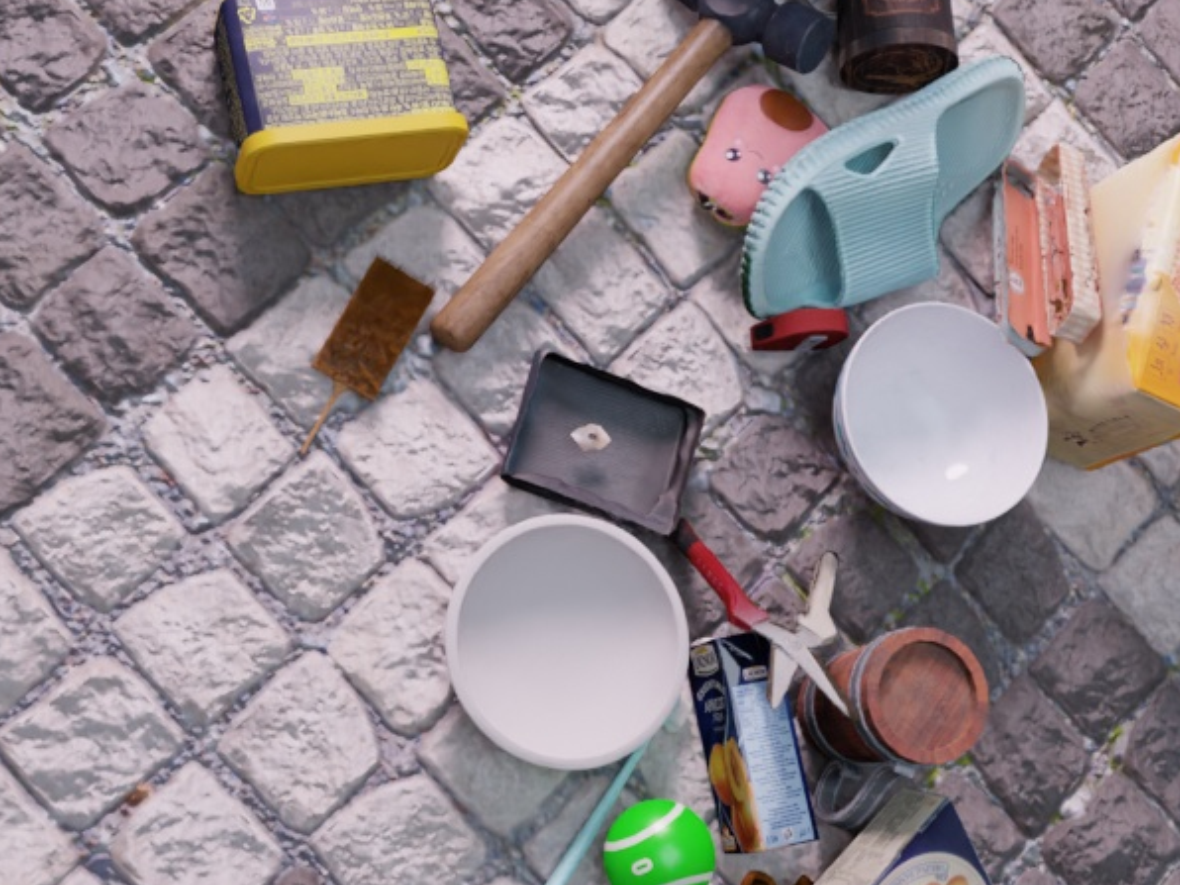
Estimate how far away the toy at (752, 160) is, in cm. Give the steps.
Edges: (795, 94), (700, 206)
True size parallel to the image plane: about 9.6 cm
Size in pixels = sqrt((795 - 700)^2 + (206 - 94)^2) = 147 px
Focal length: about 1820 px
Depth = focal length * true size / size in pixels = 1820 * 9.6 / 147 = 118.9 cm
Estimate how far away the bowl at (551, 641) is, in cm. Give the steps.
Edges: (566, 513), (566, 771)
True size parallel to the image plane: about 15.3 cm
Size in pixels = 771 - 513 = 258 px
Depth = focal length * true size / size in pixels = 1820 * 15.3 / 258 = 107.9 cm
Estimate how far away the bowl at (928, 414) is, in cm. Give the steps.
Edges: (942, 302), (942, 527)
True size parallel to the image plane: about 14.5 cm
Size in pixels = 527 - 302 = 225 px
Depth = focal length * true size / size in pixels = 1820 * 14.5 / 225 = 117.3 cm
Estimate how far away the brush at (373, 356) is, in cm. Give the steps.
Edges: (409, 274), (298, 457)
True size parallel to the image plane: about 12.9 cm
Size in pixels = sqrt((409 - 298)^2 + (457 - 274)^2) = 214 px
Depth = focal length * true size / size in pixels = 1820 * 12.9 / 214 = 109.7 cm
